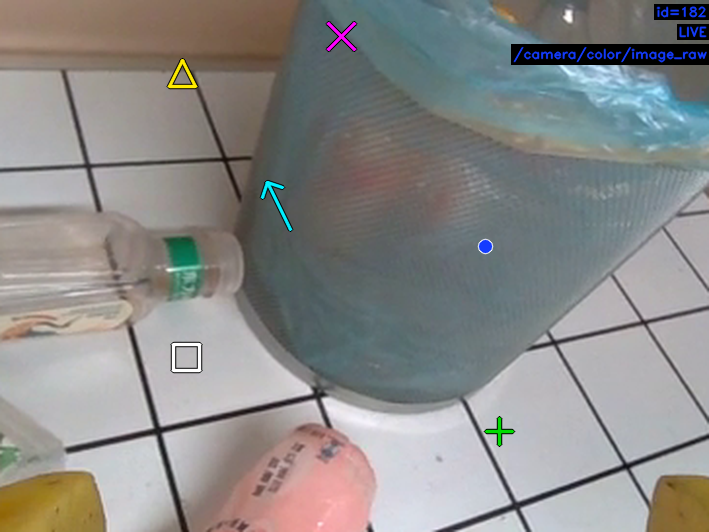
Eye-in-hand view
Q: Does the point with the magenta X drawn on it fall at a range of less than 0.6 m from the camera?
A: yes
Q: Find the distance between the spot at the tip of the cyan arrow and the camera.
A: 0.433 m
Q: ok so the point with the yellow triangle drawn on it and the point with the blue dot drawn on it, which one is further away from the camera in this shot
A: the point with the yellow triangle drawn on it
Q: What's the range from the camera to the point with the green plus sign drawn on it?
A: 0.512 m
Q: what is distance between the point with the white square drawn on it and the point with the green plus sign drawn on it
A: 0.209 m
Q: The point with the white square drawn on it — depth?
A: 0.468 m
